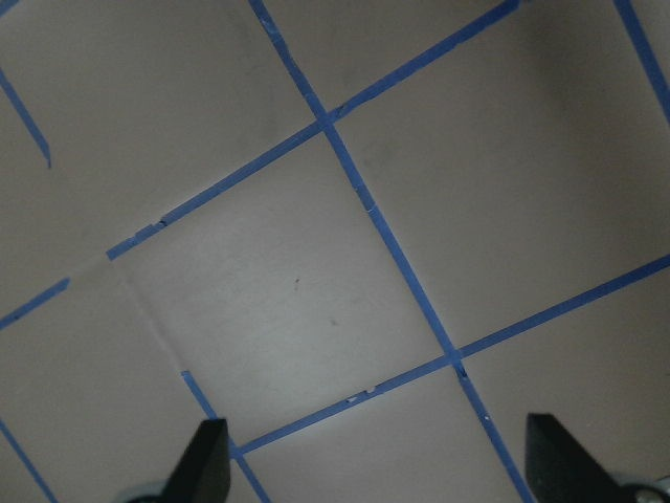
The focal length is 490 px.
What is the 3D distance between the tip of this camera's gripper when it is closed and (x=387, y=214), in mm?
285

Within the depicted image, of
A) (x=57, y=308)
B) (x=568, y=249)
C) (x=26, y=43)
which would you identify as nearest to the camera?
(x=568, y=249)

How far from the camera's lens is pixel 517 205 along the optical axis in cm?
41.0

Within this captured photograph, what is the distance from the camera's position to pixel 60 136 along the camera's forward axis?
45.8 centimetres

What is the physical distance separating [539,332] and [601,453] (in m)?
0.133

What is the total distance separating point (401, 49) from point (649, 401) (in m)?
0.376

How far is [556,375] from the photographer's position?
0.439 m

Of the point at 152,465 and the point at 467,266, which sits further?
the point at 152,465

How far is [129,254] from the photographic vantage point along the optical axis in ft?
1.560

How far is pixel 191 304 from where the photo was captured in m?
0.477

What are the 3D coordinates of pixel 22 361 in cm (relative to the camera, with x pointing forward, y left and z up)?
(52.4, 34.0, -11.8)

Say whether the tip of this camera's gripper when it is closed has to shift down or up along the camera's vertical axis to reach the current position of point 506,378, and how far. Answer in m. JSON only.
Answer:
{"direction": "down", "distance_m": 0.059}

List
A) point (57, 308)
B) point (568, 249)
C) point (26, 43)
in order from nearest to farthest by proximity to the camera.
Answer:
point (568, 249), point (26, 43), point (57, 308)

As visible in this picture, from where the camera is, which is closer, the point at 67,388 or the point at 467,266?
the point at 467,266

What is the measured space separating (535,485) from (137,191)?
42.2cm

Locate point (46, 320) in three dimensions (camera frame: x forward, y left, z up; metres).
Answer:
(0.507, 0.303, -0.072)

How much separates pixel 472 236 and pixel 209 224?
0.239 meters

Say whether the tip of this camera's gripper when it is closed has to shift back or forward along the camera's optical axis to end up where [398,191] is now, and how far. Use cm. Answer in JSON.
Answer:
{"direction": "forward", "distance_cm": 26.2}

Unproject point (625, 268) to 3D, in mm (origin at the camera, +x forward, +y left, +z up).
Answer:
(409, -243, -14)

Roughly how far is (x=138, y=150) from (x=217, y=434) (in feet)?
1.240

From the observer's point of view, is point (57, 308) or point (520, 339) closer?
point (520, 339)

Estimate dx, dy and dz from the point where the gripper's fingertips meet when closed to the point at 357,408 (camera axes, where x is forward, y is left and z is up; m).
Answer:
(0.316, -0.008, -0.095)

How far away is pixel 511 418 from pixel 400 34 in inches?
13.98

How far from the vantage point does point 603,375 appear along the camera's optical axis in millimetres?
432

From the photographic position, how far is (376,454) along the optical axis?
0.484 m

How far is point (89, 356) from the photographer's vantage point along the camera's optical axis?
1.671ft

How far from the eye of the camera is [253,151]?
17.07 inches
